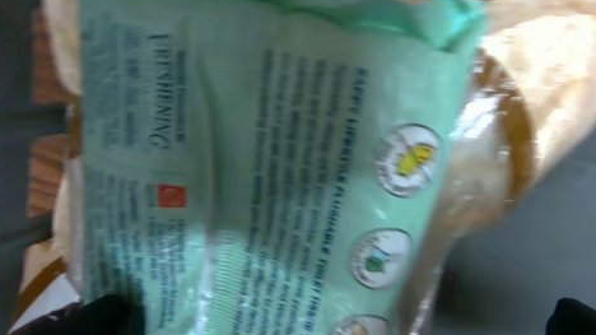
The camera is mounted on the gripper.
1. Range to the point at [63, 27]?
0.092 m
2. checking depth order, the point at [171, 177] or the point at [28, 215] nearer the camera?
the point at [171, 177]
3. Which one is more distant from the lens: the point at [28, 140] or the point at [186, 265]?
the point at [28, 140]
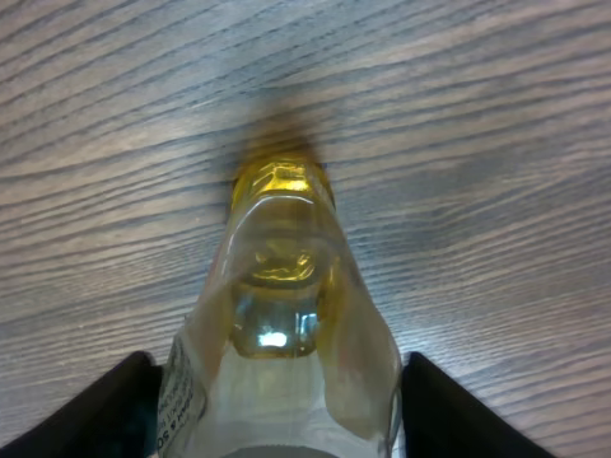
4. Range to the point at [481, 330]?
0.216 m
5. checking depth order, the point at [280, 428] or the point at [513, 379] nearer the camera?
the point at [280, 428]
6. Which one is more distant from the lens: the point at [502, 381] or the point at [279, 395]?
the point at [502, 381]
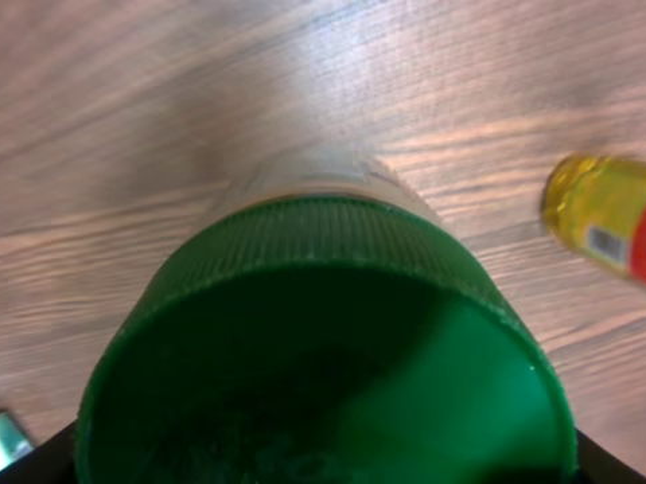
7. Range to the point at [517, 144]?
0.276 m
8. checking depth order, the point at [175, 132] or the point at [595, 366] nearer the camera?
the point at [175, 132]
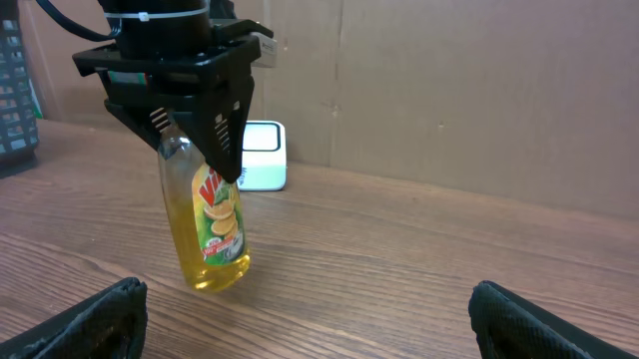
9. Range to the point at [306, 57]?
0.591 m
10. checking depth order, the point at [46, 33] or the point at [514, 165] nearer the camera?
the point at [514, 165]
